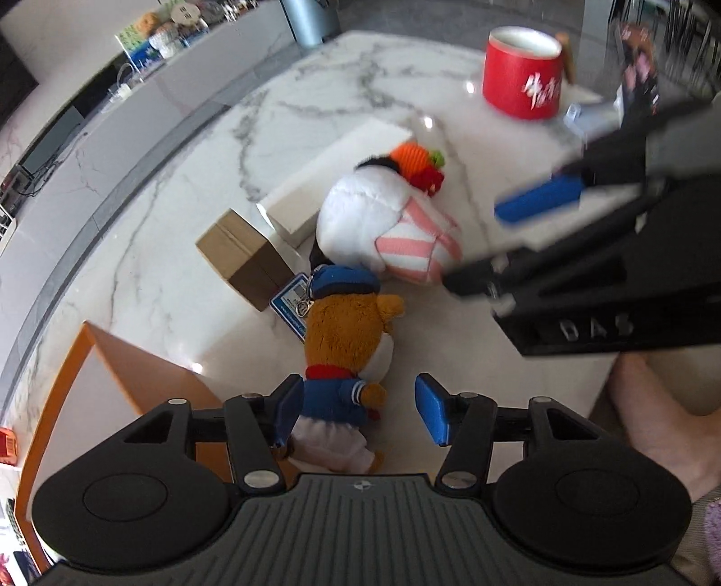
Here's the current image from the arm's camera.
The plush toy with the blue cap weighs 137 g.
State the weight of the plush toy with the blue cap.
137 g
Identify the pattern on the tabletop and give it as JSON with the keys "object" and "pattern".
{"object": "tabletop", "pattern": "grey marble veining on white"}
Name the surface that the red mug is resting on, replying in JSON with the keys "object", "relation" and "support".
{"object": "red mug", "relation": "on", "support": "marble-patterned tabletop"}
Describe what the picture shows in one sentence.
A black gripper with blue fingertips is poised over plush toys and small boxes on a table, with a mug and another gripper-like device nearby.
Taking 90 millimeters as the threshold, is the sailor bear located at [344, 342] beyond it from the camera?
yes
